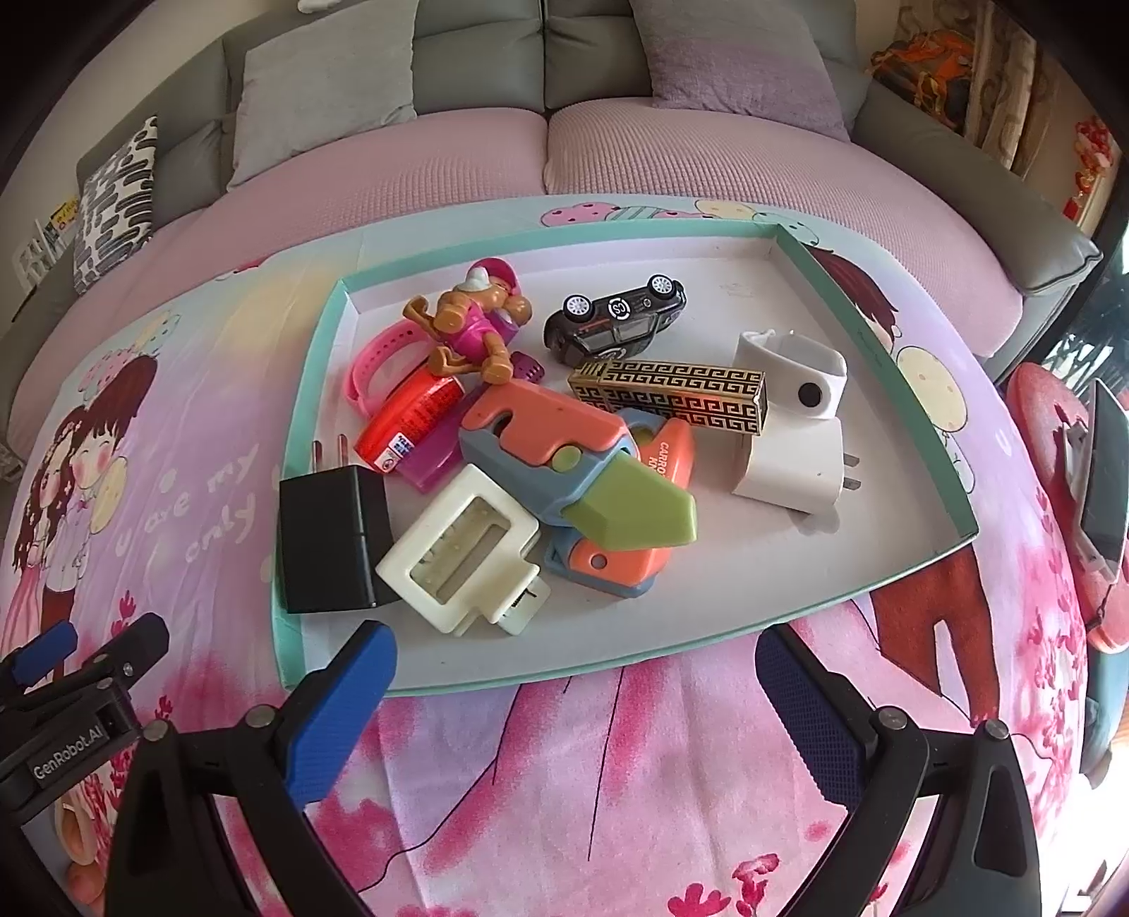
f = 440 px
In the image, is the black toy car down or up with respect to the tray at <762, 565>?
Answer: up
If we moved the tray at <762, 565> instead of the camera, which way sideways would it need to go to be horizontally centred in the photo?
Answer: left
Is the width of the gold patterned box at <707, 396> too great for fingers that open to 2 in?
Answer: nope
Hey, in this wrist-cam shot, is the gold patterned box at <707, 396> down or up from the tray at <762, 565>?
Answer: up
